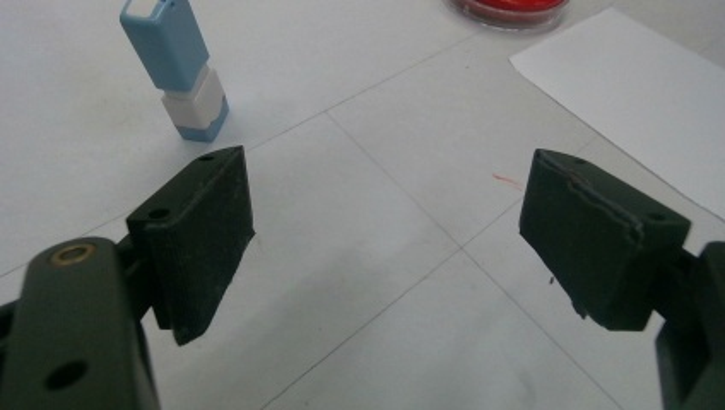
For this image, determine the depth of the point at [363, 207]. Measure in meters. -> Approximately 0.149 meters.
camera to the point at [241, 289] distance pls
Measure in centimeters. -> Approximately 12.8 centimeters.
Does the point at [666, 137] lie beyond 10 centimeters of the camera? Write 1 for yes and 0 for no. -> 1
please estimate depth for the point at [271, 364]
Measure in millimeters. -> Approximately 115 millimeters.
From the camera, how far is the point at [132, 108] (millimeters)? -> Approximately 173 millimeters.
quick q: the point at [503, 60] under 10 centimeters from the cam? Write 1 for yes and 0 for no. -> 0
